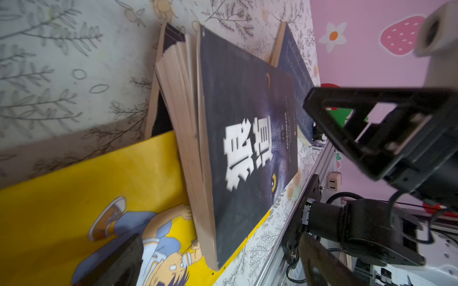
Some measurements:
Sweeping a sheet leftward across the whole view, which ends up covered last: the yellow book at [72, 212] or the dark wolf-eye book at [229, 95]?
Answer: the yellow book
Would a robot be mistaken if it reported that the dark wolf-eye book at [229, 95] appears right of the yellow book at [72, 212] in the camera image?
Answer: no
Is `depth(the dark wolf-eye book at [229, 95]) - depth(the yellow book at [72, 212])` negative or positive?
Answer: positive
